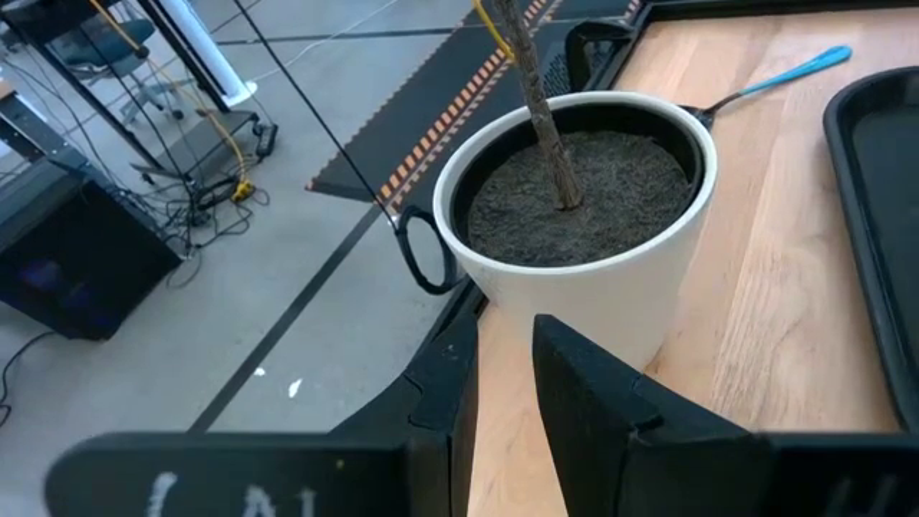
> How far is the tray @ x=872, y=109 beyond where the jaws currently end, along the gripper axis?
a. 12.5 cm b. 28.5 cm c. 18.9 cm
b. 28.5 cm
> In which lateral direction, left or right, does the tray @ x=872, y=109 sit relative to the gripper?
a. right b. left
a. right
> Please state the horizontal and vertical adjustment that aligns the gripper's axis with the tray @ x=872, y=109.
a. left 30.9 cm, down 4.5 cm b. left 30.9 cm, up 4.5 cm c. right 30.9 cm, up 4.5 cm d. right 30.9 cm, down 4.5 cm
c. right 30.9 cm, up 4.5 cm
